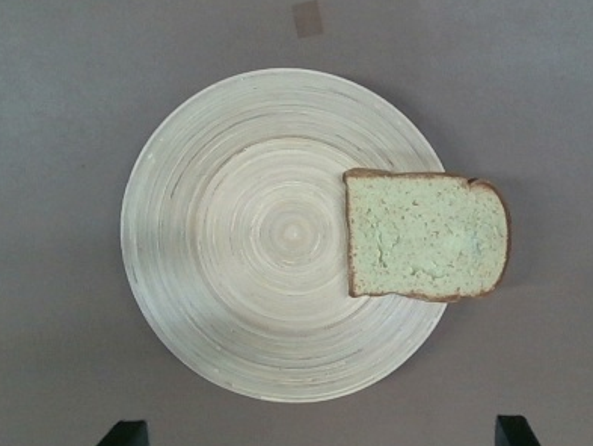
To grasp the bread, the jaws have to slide right.
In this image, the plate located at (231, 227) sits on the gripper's left.
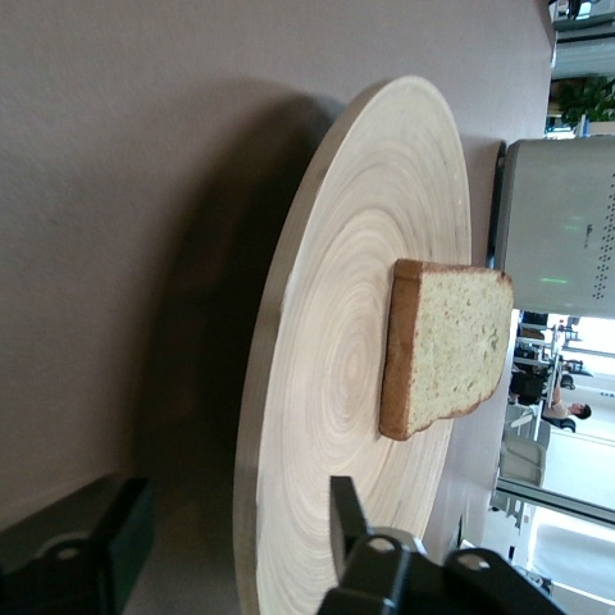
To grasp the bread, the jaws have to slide right.
